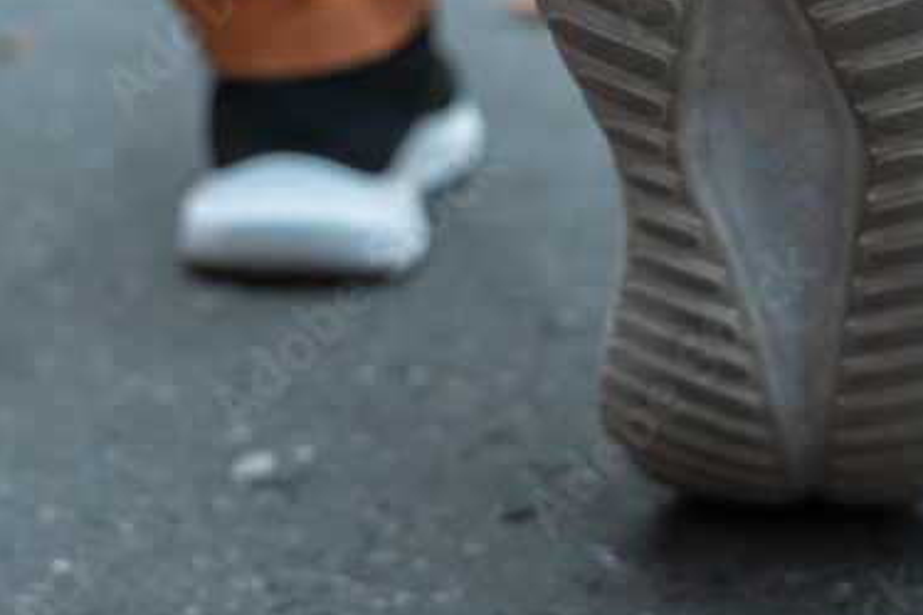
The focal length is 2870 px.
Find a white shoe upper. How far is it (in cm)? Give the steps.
Pixel: (329, 206)
Opposite edges: (178, 248), (484, 151)
Span in pixels = √((484 - 178)² + (248 - 151)²) = 321 px
Real span ≈ 12.7 cm
Distance from the camera = focal length × real span / span in pixels = 2870 × 12.7 / 321 = 113.5 cm
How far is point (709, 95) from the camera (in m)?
0.90
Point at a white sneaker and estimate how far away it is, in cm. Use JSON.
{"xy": [786, 95], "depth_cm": 89.7}
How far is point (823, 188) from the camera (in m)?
0.90
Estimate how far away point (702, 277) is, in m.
0.92
